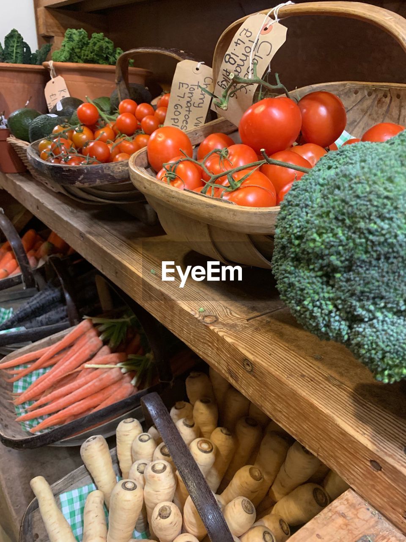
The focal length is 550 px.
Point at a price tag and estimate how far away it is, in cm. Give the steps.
Location: (243, 58)
Edges: (222, 116), (268, 17)
Span in the image = √((268 − 222)² + (116 − 17)²) = 109 px
Physical span ≈ 12.7 cm
Depth = focal length × physical span ÷ span in the image = 550 × 12.7 ÷ 109 = 64.1 cm
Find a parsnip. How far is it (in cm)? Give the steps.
Location: (99, 464)
Edges: (90, 437), (108, 507)
Span in the image = √((108 − 90)² + (507 − 437)²) = 72 px
Physical span ≈ 10.2 cm
Depth = focal length × physical span ÷ span in the image = 550 × 10.2 ÷ 72 = 77.9 cm
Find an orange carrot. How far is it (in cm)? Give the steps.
Location: (78, 407)
Edges: (31, 432), (122, 384)
Span in the image = √((122 − 31)² + (432 − 384)²) = 103 px
Physical span ≈ 16.9 cm
Depth = focal length × physical span ÷ span in the image = 550 × 16.9 ÷ 103 = 90.2 cm
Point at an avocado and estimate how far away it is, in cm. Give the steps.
Location: (44, 125)
Edges: (29, 135), (65, 116)
Span in the image = √((65 − 29)² + (135 − 116)²) = 41 px
Physical span ≈ 7.7 cm
Depth = focal length × physical span ÷ span in the image = 550 × 7.7 ÷ 41 = 103.3 cm
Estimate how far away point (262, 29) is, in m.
0.623
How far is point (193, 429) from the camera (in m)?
0.747
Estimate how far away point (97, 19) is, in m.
1.433
